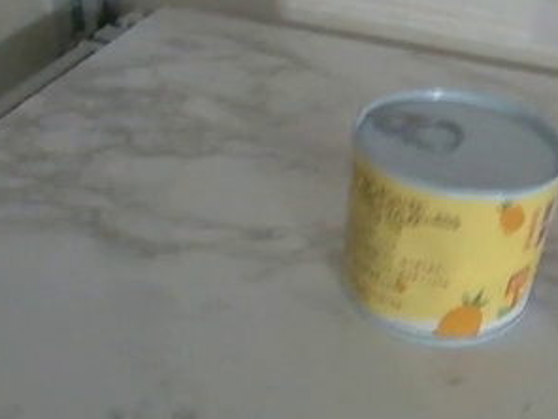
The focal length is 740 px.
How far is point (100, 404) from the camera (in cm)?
22.8
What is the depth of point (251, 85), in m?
0.412
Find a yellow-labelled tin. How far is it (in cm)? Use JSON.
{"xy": [457, 168], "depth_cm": 23.9}
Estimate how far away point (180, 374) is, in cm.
24.1
